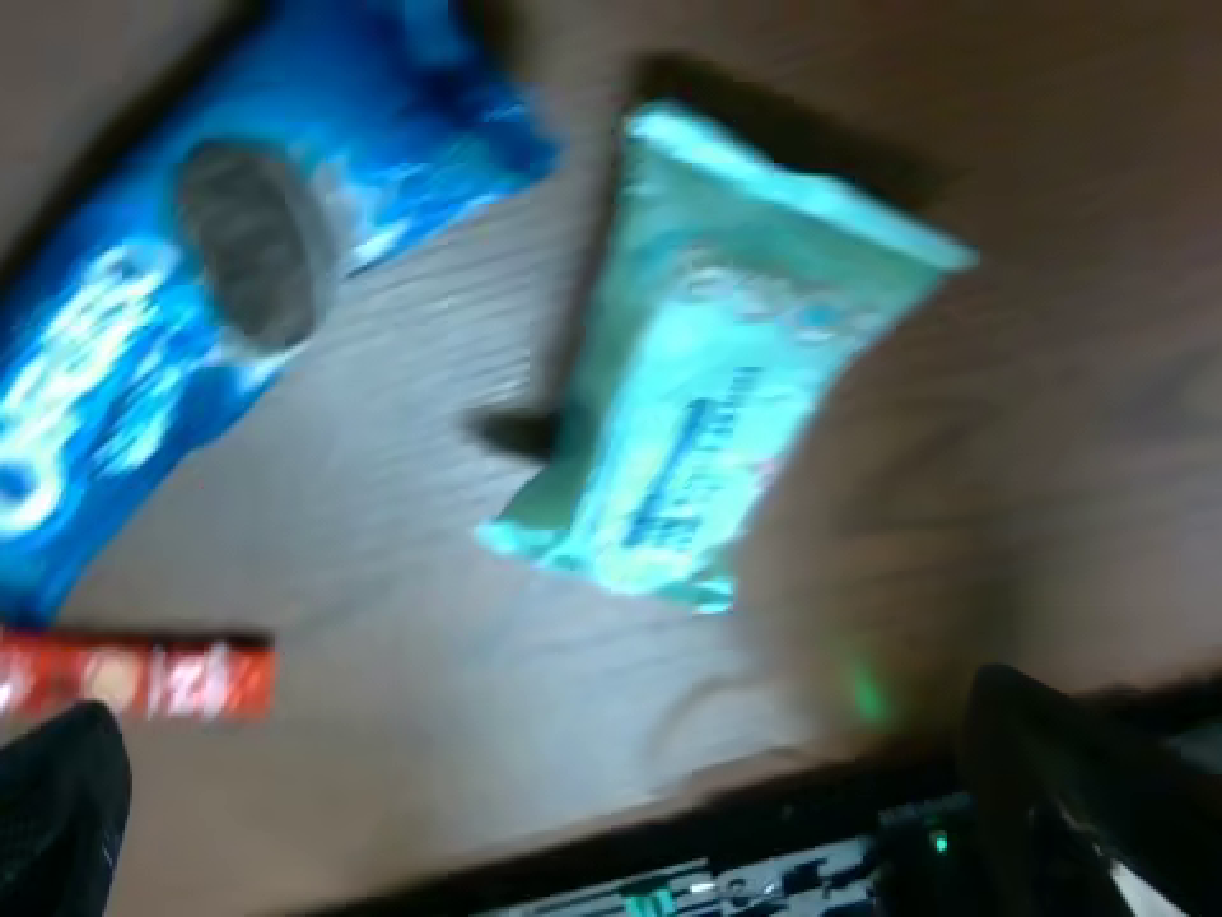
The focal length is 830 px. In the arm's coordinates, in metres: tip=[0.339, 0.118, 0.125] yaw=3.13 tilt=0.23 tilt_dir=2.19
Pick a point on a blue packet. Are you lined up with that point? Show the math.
Blue packet: at (108, 373)
Going straight down, the gripper lands at: (450, 280)
Gap right in the picture: about -0.078 m
Gap up in the picture: about -0.008 m
Picture right, in the arm's axes = (cos(yaw), sin(yaw)) = (cos(3.13), sin(3.13)) = (-1.000, 0.012)
Picture up, in the arm's axes = (-sin(yaw), cos(yaw)) = (-0.012, -1.000)
Move = gap right * picture right + gap up * picture up = -0.078 * (-1.000, 0.012) + (-0.008) * (-0.012, -1.000) = (0.078, 0.007) m
Target = tip + move = (0.339, 0.118) + (0.078, 0.007) = (0.417, 0.125) m
Length of the move = sqrt(0.078^2 + 0.007^2) = 0.078 m
Lined up (within 0.02 m)? 0.078 >= 0.02, so no
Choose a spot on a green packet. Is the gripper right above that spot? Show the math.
Green packet: at (770, 268)
Going straight down, the gripper lands at: (450, 280)
Gap right in the picture: about 0.072 m
Gap up in the picture: about 0.009 m
Picture right, in the arm's axes = (cos(yaw), sin(yaw)) = (cos(3.13), sin(3.13)) = (-1.000, 0.012)
Picture up, in the arm's axes = (-sin(yaw), cos(yaw)) = (-0.012, -1.000)
Move = gap right * picture right + gap up * picture up = 0.072 * (-1.000, 0.012) + 0.009 * (-0.012, -1.000) = (-0.072, -0.008) m
Target = tip + move = (0.339, 0.118) + (-0.072, -0.008) = (0.267, 0.110) m
Length of the move = sqrt((-0.072)^2 + (-0.008)^2) = 0.072 m
Lined up (within 0.02 m)? 0.072 >= 0.02, so no
